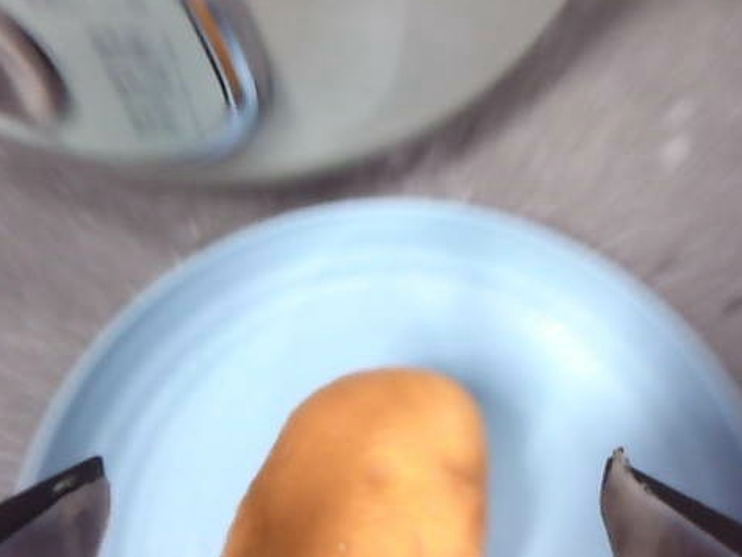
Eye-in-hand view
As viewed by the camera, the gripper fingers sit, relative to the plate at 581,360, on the left.
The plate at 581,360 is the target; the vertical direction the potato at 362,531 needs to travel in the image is up.
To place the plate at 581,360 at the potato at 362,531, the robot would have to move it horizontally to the left in the image.
